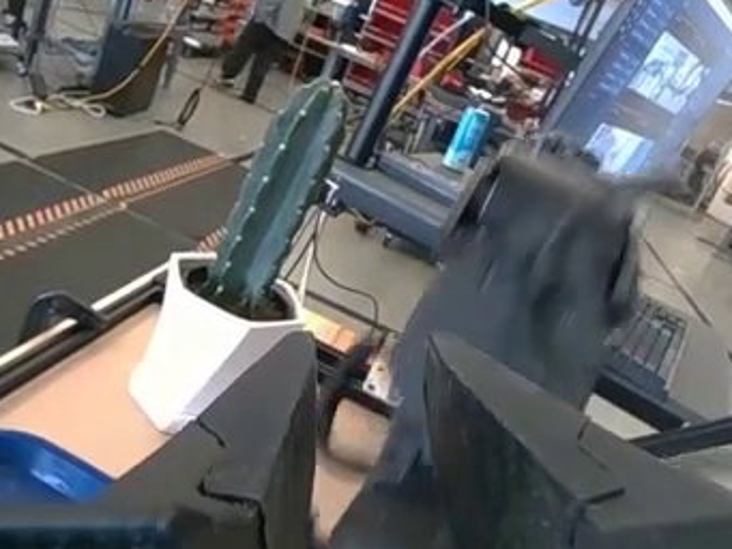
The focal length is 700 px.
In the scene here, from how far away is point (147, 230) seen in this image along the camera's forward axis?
10.021 ft

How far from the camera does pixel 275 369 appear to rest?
9.0cm

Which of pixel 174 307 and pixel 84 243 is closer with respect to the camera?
pixel 174 307

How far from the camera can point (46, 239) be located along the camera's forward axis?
8.632ft

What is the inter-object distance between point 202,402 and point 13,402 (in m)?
0.17

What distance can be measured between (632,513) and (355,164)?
4.335ft

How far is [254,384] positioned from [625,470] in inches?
1.63

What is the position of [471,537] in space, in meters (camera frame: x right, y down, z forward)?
(0.013, 0.032, 0.087)

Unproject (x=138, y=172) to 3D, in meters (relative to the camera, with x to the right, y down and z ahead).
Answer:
(-1.222, -0.545, 3.614)

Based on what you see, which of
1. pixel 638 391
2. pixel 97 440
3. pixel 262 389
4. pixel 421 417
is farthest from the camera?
pixel 638 391

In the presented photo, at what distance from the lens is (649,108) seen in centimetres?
126.6

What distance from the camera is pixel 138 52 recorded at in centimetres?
457.9

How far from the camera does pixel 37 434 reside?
594mm

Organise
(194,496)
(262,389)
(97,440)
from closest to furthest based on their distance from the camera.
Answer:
(194,496) < (262,389) < (97,440)

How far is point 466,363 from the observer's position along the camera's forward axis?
9.7cm

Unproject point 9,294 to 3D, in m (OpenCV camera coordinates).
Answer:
(-1.190, 0.069, 2.229)

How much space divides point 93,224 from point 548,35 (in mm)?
2181

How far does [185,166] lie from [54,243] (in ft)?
4.75

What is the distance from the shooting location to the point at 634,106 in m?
1.21

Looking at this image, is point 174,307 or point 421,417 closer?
point 421,417

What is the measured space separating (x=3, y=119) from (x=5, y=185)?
0.88 meters

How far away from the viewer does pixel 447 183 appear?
1.38 meters

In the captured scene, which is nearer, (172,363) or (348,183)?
(172,363)
